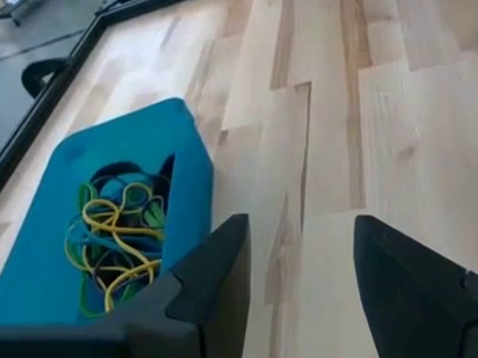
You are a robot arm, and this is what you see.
- Looking at the image, how far left or right of the fingertips is the blue bin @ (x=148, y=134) (centimetres)?
- Left 10.8cm
- How far does the hand have to reach forward to get level with the blue bin (centimetres)?
- About 25.8cm
